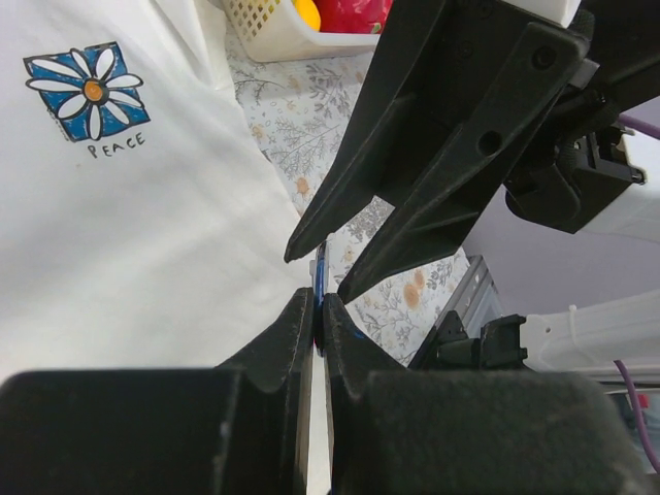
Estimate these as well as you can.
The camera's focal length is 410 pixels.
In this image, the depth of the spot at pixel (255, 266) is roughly 40 centimetres.
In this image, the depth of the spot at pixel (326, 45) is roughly 41 centimetres.
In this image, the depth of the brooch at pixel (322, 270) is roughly 15 centimetres.
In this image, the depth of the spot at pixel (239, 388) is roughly 4 centimetres.
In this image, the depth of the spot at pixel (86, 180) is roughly 31 centimetres.
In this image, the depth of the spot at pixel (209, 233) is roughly 37 centimetres.
